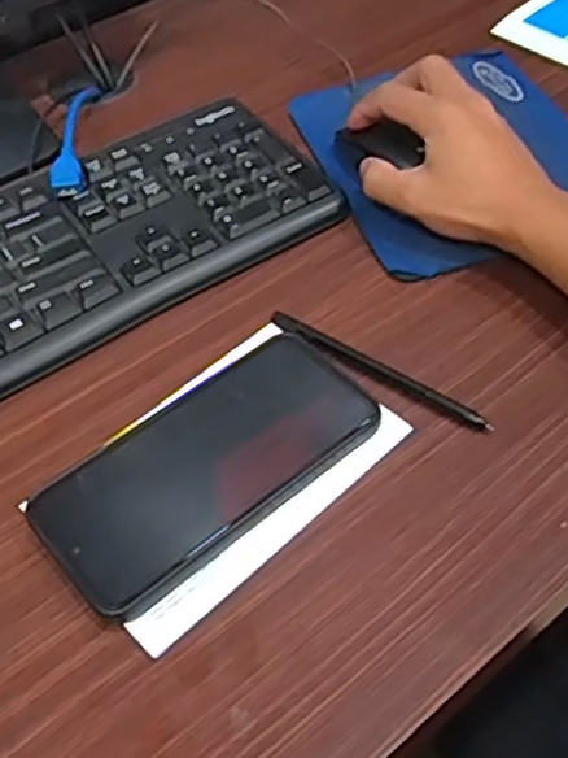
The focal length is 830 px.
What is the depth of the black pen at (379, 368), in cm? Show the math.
Opposite edges: (271, 316), (492, 428)
True span parallel to the image plane ≈ 13.1 cm
Apparent span = sqrt((492 - 271)^2 + (428 - 316)^2) = 248 px
Distance from the camera = focal length * true span / apparent span = 830 * 13.1 / 248 = 43.8 cm
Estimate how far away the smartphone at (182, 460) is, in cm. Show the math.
Opposite edges: (65, 573), (337, 368)
True span parallel to the image plane ≈ 16.5 cm
Apparent span = sqrt((337 - 65)^2 + (573 - 368)^2) = 341 px
Distance from the camera = focal length * true span / apparent span = 830 * 16.5 / 341 = 40.2 cm
